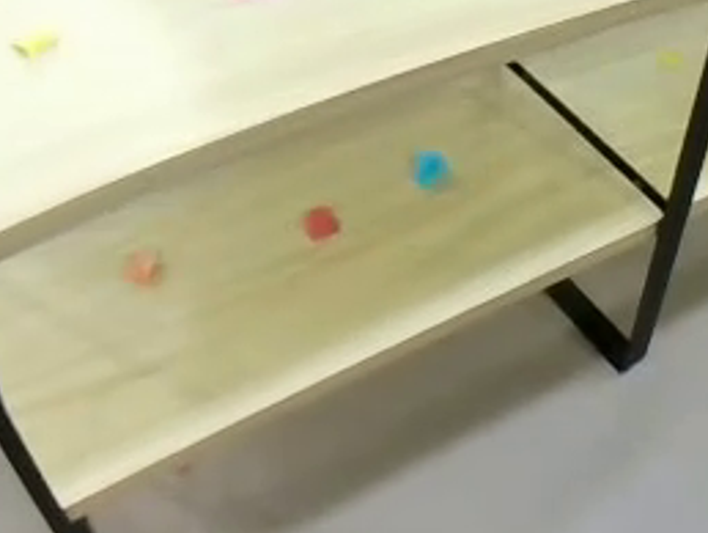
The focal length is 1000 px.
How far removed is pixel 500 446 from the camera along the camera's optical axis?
26.62 inches

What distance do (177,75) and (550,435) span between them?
399mm

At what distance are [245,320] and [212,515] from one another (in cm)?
17.2

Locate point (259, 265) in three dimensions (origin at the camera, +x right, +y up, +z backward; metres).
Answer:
(-0.055, 0.001, -0.578)

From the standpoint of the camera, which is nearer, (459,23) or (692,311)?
(459,23)

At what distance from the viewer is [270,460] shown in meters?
0.676

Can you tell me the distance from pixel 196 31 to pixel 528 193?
0.264 m

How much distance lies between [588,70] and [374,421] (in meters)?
0.296

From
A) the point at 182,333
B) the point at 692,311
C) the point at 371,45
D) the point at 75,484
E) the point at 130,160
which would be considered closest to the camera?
the point at 130,160

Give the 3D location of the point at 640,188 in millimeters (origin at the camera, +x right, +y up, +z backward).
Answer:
(181, 52, -617)

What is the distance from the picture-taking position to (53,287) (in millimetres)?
570

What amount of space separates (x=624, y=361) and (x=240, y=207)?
0.305 m

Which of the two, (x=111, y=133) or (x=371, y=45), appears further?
(x=371, y=45)

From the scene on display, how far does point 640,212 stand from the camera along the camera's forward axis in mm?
601

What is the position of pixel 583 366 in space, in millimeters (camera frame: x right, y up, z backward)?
(168, -73, -720)

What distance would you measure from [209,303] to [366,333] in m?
0.092

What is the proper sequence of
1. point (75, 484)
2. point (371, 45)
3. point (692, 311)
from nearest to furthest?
point (371, 45) → point (75, 484) → point (692, 311)

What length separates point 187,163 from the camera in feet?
1.241

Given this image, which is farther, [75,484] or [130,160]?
[75,484]

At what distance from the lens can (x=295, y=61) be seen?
16.17 inches

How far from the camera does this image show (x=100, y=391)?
1.714 ft

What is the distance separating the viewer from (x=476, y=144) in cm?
64.4

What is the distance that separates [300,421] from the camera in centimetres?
69.7
